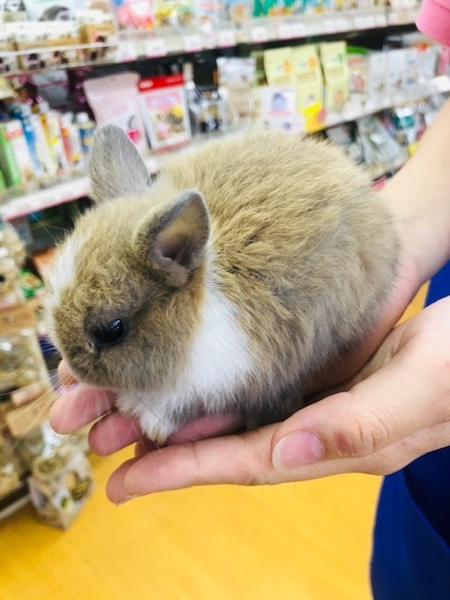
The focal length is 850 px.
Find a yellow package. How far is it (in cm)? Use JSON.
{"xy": [308, 85], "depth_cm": 216.4}
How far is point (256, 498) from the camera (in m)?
1.72
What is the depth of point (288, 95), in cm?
203.1
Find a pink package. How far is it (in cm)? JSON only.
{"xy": [117, 104], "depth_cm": 180.1}
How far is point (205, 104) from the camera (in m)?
1.99
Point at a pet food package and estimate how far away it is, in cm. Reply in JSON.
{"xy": [59, 479], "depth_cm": 168.1}
